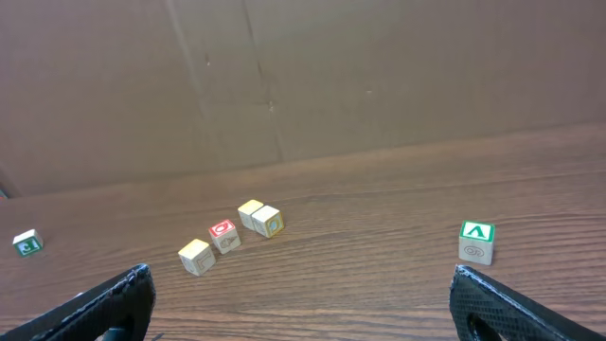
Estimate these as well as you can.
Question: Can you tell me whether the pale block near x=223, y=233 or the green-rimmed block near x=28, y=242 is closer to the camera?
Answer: The pale block.

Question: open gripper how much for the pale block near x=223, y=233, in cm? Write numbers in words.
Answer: Three centimetres.

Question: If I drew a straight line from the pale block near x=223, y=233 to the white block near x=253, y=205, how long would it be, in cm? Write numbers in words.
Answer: Seven centimetres.

